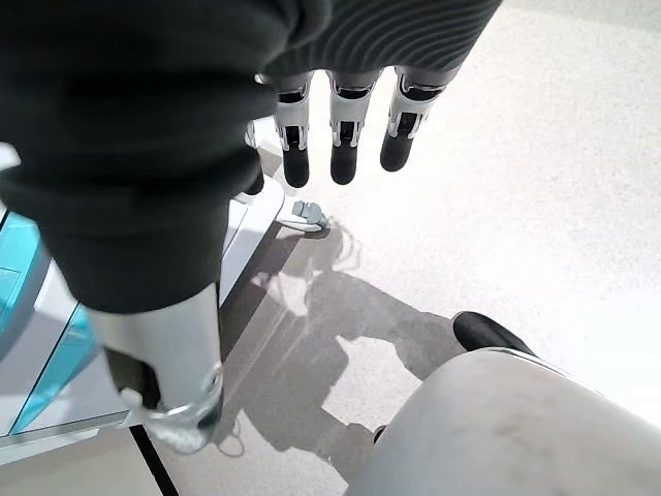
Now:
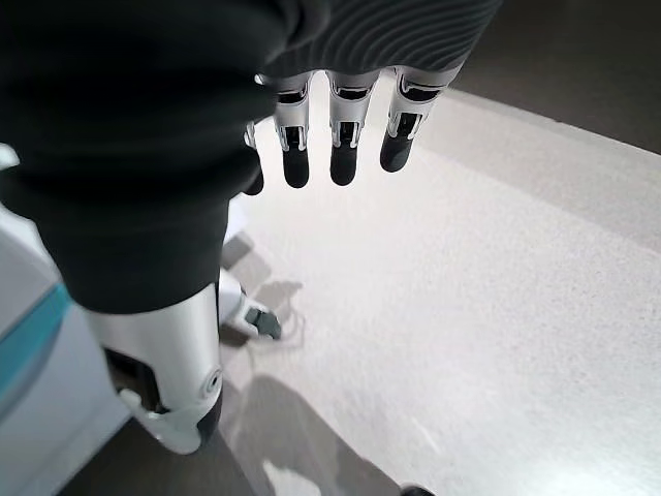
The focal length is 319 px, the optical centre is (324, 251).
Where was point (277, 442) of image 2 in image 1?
[344, 315]
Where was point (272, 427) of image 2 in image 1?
[337, 304]
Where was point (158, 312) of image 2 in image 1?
on the gripper
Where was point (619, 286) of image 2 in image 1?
out of view
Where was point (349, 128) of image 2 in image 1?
on the gripper
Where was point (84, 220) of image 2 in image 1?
on the gripper
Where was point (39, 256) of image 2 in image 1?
hidden
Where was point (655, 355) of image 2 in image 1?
out of view
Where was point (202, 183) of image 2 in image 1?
on the gripper
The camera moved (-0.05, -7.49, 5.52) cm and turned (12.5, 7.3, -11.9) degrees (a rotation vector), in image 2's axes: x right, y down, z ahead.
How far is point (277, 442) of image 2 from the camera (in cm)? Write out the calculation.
In image 1: (344, 315)
Lens distortion: small
Corrected for the turn = (344, 315) rotated by (-12.5, -7.3, 11.9) degrees = (281, 391)
Disparity in y = 391 − 442 = -51 px
Pixels from centre = 391 − 251 = 140 px
Depth = (focal length × move down − pixels from centre × move ahead) / disparity = (319 × (-7.49) − 140 × 5.52) / (-51) = (-2389.31 − 772.8) / (-51) = -3162.11 / (-51) = 62.0 cm
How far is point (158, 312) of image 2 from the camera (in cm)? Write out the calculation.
In image 1: it moves with the camera, so can't triangulate
Estimated depth ≈ 6.2 cm
